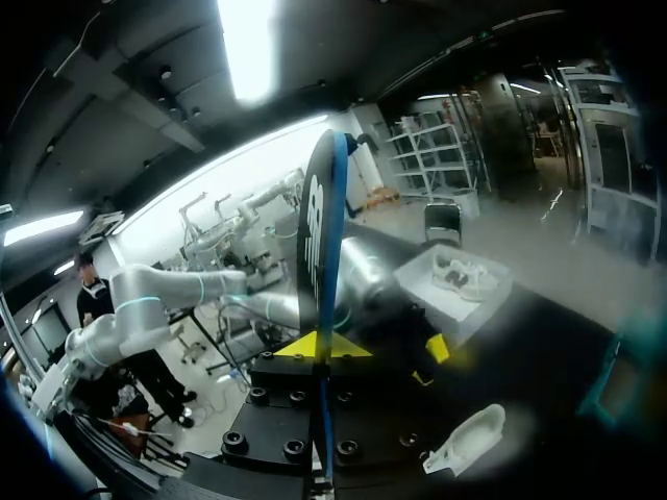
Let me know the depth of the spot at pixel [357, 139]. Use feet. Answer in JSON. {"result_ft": 14.9}
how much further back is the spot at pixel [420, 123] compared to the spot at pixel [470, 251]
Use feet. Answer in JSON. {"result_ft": 4.6}
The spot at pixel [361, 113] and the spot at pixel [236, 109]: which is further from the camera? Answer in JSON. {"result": "spot at pixel [361, 113]"}
